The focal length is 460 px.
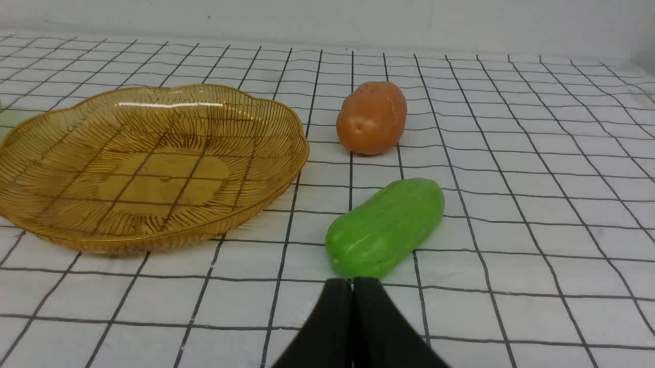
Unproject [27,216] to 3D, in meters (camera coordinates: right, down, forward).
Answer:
(-0.228, 0.018, 0.343)

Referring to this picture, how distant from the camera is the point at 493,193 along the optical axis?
41.5cm

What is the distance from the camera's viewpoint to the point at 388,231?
0.304m

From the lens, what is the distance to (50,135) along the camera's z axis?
16.29 inches

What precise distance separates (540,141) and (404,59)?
0.271 m

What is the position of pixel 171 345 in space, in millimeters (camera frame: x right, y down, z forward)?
(-95, 88, 269)

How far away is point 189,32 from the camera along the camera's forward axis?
2.355 feet

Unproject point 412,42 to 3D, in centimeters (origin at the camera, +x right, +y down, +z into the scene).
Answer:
(11.5, -23.2, 71.7)

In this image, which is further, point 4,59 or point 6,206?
point 4,59

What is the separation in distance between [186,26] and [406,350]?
0.732 meters

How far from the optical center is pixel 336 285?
11.0 centimetres

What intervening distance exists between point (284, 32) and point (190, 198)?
41.7 cm

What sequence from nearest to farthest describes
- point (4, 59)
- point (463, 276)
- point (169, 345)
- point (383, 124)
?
1. point (169, 345)
2. point (463, 276)
3. point (383, 124)
4. point (4, 59)

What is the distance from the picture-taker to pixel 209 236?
32.1 cm

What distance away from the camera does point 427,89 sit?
2.002 feet

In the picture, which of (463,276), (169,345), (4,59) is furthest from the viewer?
(4,59)

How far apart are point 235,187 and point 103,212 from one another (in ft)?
0.337

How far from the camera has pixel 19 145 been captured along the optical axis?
387mm

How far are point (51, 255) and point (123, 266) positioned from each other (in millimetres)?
52

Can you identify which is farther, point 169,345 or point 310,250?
point 310,250

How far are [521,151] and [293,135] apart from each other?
0.240 metres

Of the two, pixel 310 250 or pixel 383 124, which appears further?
pixel 383 124

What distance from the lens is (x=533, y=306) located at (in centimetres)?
30.6
